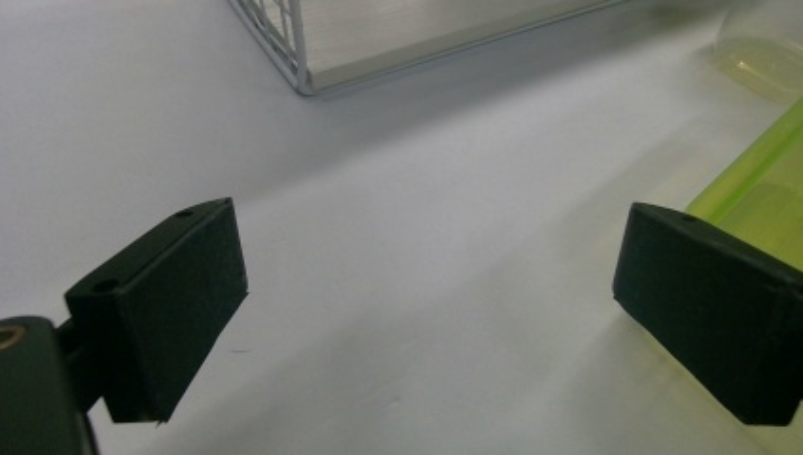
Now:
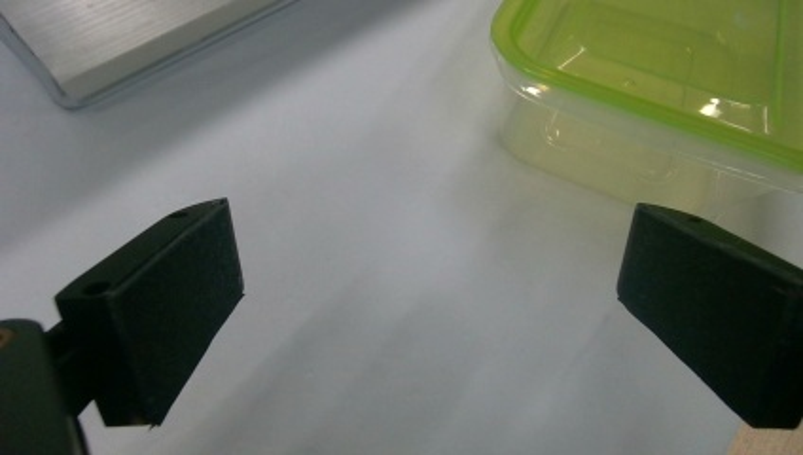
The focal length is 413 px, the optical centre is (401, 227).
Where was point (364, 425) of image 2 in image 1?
[565, 410]
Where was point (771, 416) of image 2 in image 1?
on the gripper
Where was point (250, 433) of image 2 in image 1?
[467, 393]
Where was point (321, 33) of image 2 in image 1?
[507, 73]
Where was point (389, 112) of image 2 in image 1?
[570, 151]
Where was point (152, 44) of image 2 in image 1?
[380, 56]
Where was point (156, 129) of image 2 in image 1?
[373, 126]
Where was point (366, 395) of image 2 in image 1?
[565, 385]
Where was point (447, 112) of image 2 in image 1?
[621, 161]
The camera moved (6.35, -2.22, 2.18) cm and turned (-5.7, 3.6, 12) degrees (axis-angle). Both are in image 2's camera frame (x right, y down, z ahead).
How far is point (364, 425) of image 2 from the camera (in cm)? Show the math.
In image 1: (565, 410)
Lens distortion: small
With the camera's turn undone = (565, 410) rotated by (5.7, -3.6, -12) degrees = (559, 327)
Shift in x = 559 − 364 = 195 px
Pixels from centre = 559 − 401 = 158 px
Depth = (focal length × move right − pixels from centre × move ahead) / shift = (413 × 6.35 − 158 × 2.18) / 195 = (2622.55 − 344.44) / 195 = 2278.11 / 195 = 11.7 cm
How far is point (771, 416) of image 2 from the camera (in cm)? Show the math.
In image 1: it moves with the camera, so can't triangulate
Estimated depth ≈ 6.5 cm
